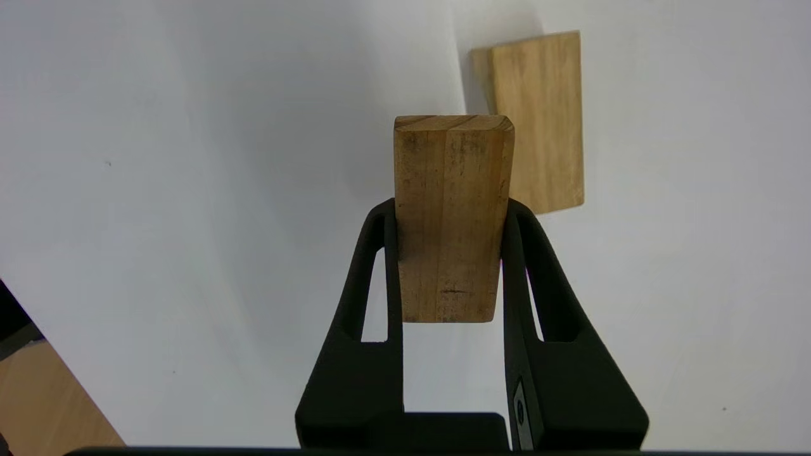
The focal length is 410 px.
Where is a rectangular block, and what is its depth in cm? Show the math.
Position in the image: (457, 276)
Edge pixels: (396, 218), (504, 218)
Span in the image = 504 − 396 = 108 px
Actual span ≈ 3.2 cm
Distance = focal length × actual span ÷ span in the image = 410 × 3.2 ÷ 108 = 12.1 cm
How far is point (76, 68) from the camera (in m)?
0.165
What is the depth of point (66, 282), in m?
0.194
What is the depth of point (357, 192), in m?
0.197
